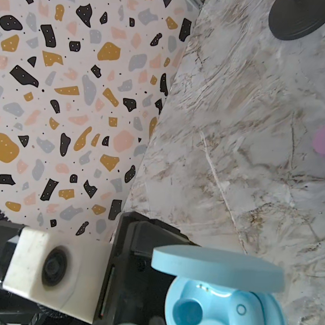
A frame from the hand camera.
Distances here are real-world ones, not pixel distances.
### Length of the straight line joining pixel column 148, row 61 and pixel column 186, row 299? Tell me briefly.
682 mm

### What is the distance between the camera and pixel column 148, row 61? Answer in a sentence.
I'd estimate 751 mm.

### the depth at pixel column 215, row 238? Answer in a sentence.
It's 491 mm away.

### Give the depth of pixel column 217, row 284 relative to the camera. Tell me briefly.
112 mm, roughly.

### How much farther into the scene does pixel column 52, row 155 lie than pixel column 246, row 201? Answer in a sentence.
My estimate is 161 mm.

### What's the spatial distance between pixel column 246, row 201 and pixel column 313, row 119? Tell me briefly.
150 mm or so.

